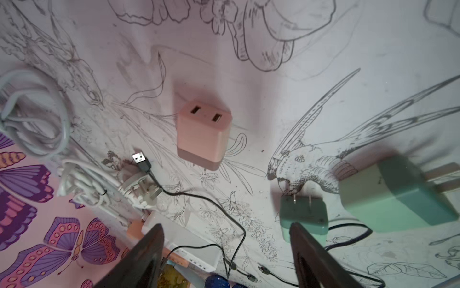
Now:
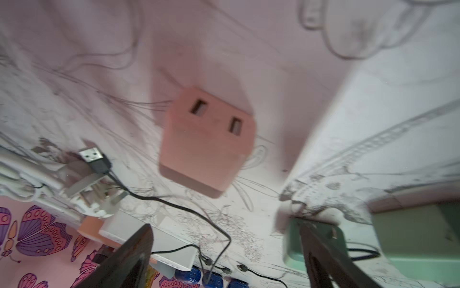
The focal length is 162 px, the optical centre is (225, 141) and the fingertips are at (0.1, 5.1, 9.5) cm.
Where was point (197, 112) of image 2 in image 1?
[195, 113]
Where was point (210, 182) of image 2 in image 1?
[207, 155]
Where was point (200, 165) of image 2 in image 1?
[200, 144]
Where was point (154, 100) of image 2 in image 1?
[174, 112]
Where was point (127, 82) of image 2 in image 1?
[159, 104]
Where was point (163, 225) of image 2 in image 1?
[190, 223]
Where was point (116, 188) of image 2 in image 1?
[154, 186]
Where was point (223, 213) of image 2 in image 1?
[232, 201]
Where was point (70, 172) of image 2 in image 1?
[125, 172]
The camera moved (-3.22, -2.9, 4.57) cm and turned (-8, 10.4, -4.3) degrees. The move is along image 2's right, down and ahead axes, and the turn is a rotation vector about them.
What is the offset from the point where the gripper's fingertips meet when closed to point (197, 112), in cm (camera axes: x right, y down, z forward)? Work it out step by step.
Match in image 1: (195, 113)
Lens distortion: small
With the camera's turn undone = (195, 113) rotated by (8, -10.4, 4.3) degrees = (165, 83)
Disparity in x = 165 - 197 = -32 px
Pixels from centre = 165 - 225 = -60 px
Depth = (focal length * move right - pixels from centre * move ahead) / disparity = (162 * (-3.22) - (-60) * 4.57) / (-32) = (-521.64 - (-274.2)) / (-32) = -247.44 / (-32) = 7.7 cm
Right of the camera = (x - centre x) * depth / focal length = (197 - 225) * 7.7 / 162 = -1.3 cm
Down from the camera = (y - centre y) * depth / focal length = (112 - 141) * 7.7 / 162 = -1.4 cm
From the fingertips = (right, down, depth) - fingertips = (-1.3, -1.4, 7.7) - (0.1, 5.1, 9.5) = (-1.4, -6.5, -1.8) cm
Is that point where the fingertips would close? no
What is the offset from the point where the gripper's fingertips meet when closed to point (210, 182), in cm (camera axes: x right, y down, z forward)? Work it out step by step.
Match in image 1: (207, 155)
Lens distortion: small
With the camera's turn undone = (207, 155) rotated by (8, -10.4, 4.3) degrees = (176, 130)
Disparity in y = 130 - 182 = -52 px
Pixels from centre = 130 - 141 = -11 px
Depth = (focal length * move down - pixels from centre * move ahead) / disparity = (162 * (-2.9) - (-11) * 4.57) / (-52) = (-469.8 - (-50.27)) / (-52) = -419.53 / (-52) = 8.1 cm
Right of the camera ~ -0.8 cm
Down from the camera ~ 1.9 cm
From the fingertips = (right, down, depth) - fingertips = (-0.8, 1.9, 8.1) - (0.1, 5.1, 9.5) = (-0.9, -3.2, -1.4) cm
Is that point where the fingertips would close? no
